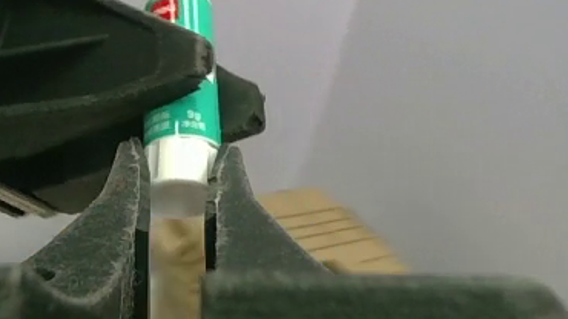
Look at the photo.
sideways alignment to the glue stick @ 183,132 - 0.2 cm to the left.
